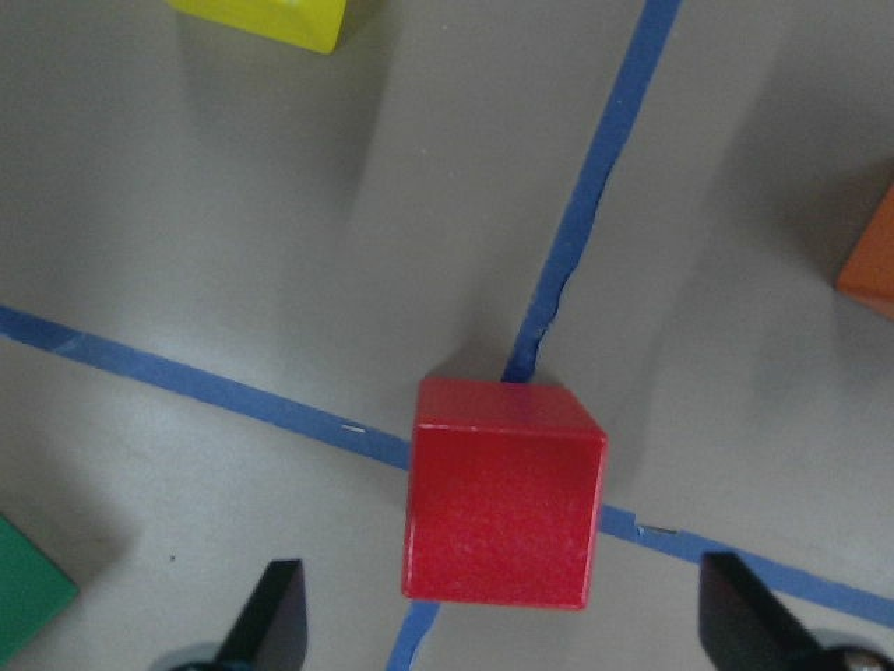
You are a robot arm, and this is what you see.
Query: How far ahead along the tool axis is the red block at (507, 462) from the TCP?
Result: 0.5cm.
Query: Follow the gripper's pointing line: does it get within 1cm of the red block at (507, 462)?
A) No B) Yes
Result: A)
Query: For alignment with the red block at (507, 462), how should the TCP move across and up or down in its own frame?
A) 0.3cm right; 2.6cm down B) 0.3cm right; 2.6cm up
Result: B)
